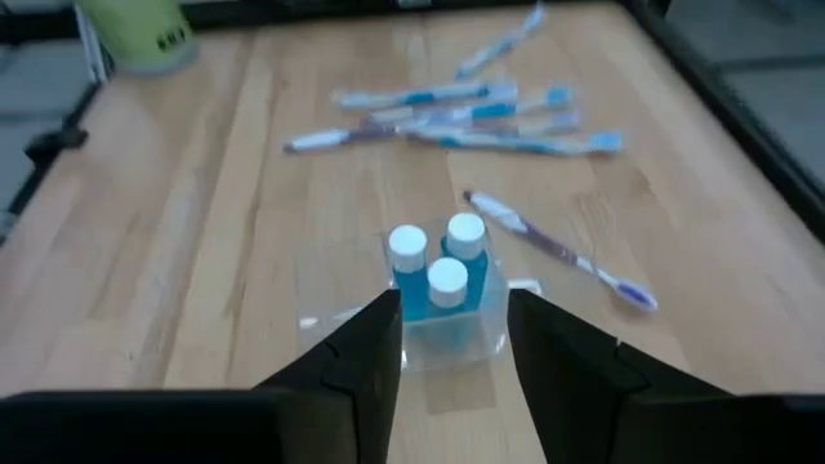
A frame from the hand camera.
left/right distance from the fingertips to the purple-and-white toothbrush near (485, 204)
Report lengths in cm. Right by 5 centimeters.
How far apart are the jaw tips and the white cap near (447, 271)? Report lengths in cm. Approximately 13 centimeters.
remaining gripper advance to the purple-and-white toothbrush near (485, 204)? Report lengths in cm. Approximately 27 centimeters.
